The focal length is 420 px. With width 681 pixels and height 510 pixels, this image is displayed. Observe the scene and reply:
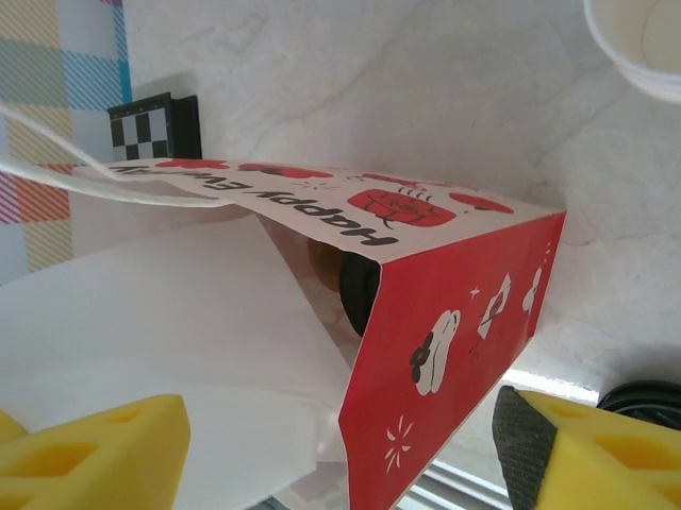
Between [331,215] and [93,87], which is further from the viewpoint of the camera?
[93,87]

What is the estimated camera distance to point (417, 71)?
1.213 ft

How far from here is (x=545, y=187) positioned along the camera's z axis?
322mm

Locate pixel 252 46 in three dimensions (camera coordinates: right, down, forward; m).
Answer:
(-0.097, -0.248, 0.489)

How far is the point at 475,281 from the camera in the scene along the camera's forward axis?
0.189 meters

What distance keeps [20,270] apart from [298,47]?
53.1cm

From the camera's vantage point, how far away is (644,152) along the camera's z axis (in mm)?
280

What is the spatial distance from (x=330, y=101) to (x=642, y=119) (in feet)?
0.891

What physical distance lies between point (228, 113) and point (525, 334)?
0.433 m

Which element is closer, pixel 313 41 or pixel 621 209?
pixel 621 209

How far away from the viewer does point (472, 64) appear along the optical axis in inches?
13.36

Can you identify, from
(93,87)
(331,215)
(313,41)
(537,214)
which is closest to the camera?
(331,215)

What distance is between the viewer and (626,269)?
29.7cm

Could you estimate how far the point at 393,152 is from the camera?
398 millimetres

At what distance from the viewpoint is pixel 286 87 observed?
46.8 cm

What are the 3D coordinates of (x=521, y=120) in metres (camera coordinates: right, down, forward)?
(0.145, -0.106, 0.324)

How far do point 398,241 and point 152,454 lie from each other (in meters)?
0.092

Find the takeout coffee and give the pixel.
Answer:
(360, 290)
